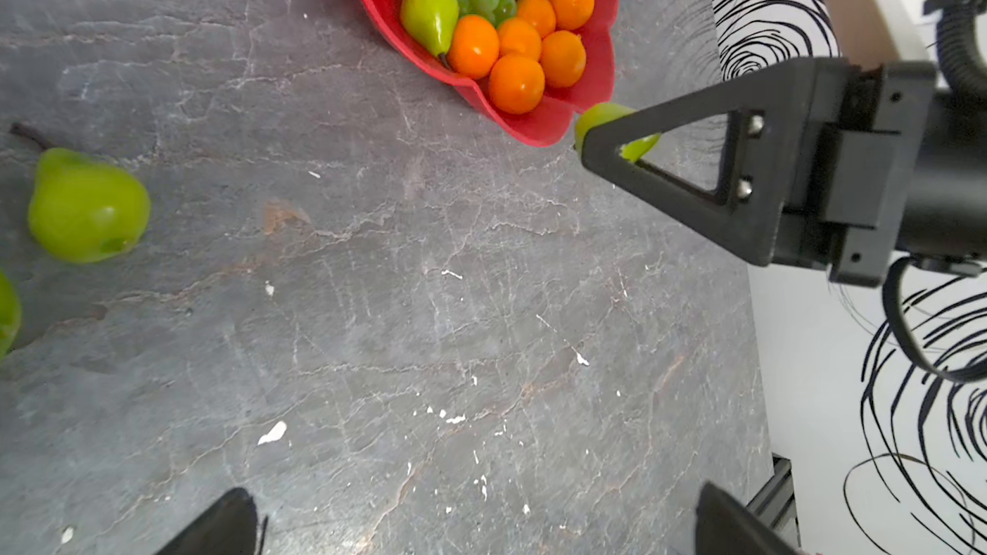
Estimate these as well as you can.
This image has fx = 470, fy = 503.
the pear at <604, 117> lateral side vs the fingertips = right
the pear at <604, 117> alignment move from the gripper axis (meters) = right: 0.06 and up: 0.04
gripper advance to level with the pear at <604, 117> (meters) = 0.14
